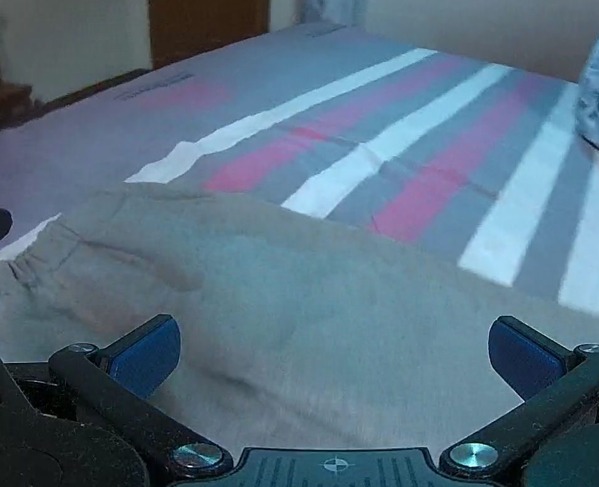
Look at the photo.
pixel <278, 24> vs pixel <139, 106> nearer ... pixel <139, 106>
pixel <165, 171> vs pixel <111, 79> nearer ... pixel <165, 171>
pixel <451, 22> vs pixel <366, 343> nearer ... pixel <366, 343>
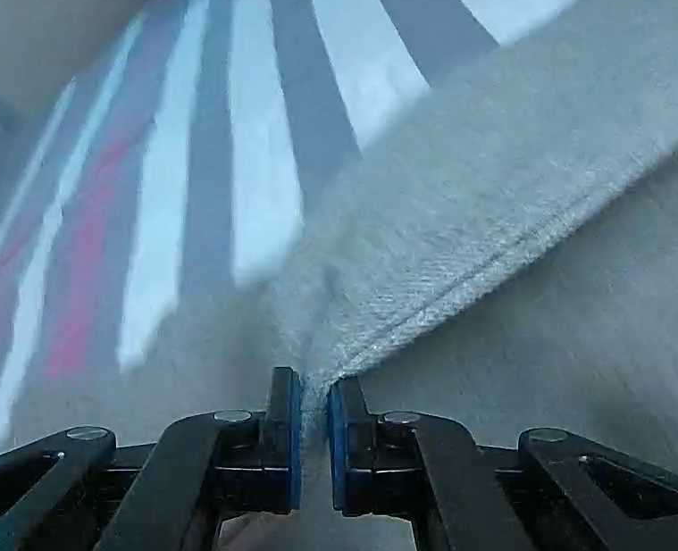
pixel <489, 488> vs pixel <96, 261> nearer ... pixel <489, 488>
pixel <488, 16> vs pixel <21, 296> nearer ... pixel <488, 16>
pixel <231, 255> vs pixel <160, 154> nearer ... pixel <231, 255>
